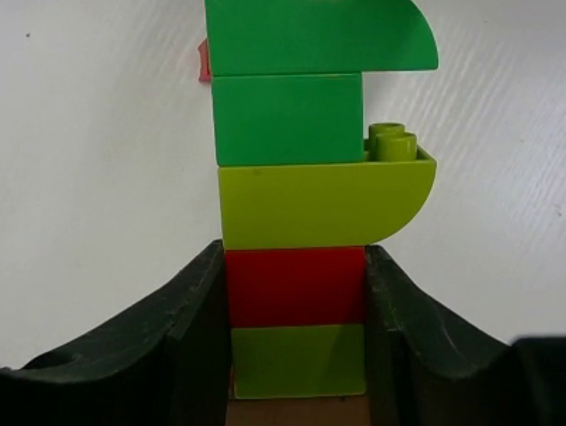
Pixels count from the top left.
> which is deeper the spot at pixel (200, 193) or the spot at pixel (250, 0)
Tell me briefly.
The spot at pixel (200, 193).
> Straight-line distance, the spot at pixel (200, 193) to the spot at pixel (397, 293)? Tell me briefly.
roughly 16.8cm
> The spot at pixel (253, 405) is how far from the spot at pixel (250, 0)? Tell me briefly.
Just about 9.5cm.
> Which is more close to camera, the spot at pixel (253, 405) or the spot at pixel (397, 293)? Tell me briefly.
Going with the spot at pixel (397, 293).
